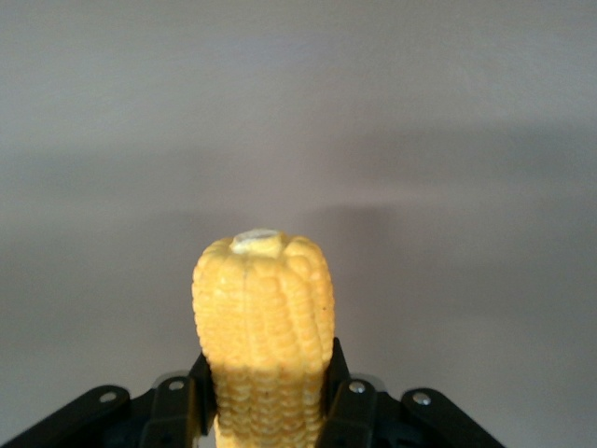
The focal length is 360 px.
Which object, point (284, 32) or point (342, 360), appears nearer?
point (342, 360)

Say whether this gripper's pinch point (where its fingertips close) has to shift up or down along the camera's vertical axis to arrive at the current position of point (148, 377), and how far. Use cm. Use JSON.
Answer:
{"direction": "down", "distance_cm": 5.5}

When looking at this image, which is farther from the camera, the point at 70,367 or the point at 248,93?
the point at 70,367

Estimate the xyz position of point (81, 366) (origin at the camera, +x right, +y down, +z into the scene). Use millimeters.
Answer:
(-167, 108, 273)

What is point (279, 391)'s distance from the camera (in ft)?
0.402

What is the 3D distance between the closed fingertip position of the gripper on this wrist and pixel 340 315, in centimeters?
8.6

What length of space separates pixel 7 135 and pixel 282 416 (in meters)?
0.237

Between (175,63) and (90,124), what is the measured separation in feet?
0.216

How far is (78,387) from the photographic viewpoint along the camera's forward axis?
0.279 metres

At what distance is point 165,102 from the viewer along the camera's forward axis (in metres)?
0.210

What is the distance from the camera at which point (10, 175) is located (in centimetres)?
23.1

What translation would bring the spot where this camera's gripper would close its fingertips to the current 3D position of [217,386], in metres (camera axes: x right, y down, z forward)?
(-0.019, -0.001, -0.033)

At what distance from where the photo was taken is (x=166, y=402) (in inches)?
4.25

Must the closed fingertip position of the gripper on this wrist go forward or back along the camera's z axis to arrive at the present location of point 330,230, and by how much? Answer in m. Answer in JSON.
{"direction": "forward", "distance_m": 0.060}

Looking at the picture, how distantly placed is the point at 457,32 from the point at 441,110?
40mm

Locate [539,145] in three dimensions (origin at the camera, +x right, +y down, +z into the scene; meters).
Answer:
(0.135, -0.045, 0.202)

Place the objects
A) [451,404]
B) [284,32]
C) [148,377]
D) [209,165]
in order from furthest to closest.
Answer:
[148,377] > [209,165] > [284,32] > [451,404]

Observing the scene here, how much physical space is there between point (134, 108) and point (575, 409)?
35.4 centimetres

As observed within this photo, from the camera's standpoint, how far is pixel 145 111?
0.213 metres

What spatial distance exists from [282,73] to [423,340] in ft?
0.631

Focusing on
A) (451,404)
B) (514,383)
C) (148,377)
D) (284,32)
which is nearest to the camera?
(451,404)

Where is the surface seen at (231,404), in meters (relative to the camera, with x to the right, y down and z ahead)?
(-0.025, 0.064, 0.128)

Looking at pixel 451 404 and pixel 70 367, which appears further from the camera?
pixel 70 367

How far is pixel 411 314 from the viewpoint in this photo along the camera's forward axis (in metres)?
0.238

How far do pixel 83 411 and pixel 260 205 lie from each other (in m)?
0.143

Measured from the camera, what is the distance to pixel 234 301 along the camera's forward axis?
0.117 m

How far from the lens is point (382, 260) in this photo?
8.96 inches
